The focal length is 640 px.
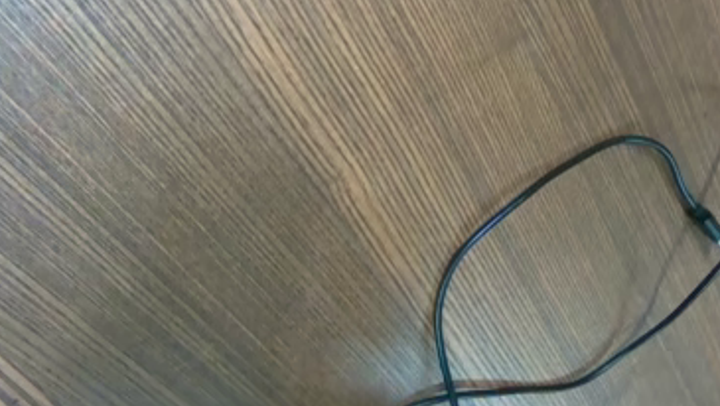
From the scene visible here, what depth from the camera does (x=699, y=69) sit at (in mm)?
298

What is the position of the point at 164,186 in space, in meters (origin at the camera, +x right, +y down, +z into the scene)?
(-0.065, -0.005, 0.217)

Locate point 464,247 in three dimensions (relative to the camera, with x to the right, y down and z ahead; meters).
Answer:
(0.044, 0.019, 0.269)

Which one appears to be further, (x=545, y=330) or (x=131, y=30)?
(x=545, y=330)

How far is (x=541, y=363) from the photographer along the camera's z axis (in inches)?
12.04

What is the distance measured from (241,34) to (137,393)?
0.432ft

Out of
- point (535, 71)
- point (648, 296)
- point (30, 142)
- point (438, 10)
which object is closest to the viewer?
point (30, 142)

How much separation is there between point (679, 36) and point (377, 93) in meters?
0.152

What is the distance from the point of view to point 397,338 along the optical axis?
26.9cm

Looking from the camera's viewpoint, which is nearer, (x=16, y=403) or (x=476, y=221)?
(x=16, y=403)

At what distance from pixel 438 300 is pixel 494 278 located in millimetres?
29

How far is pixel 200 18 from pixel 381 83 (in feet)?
0.221

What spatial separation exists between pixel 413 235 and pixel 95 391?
131 millimetres

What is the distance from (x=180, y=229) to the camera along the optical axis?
22.3 centimetres

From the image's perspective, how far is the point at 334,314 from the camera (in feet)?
0.834

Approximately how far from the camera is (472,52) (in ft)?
0.820

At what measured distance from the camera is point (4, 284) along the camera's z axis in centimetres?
20.6

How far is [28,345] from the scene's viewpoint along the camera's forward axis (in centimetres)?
21.3

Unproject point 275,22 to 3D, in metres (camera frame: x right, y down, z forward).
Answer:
(-0.028, -0.060, 0.218)

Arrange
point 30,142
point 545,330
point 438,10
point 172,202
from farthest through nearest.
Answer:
point 545,330
point 438,10
point 172,202
point 30,142

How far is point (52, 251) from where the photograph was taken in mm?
209

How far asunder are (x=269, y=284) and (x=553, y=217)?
0.431 feet

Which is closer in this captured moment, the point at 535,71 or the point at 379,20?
the point at 379,20
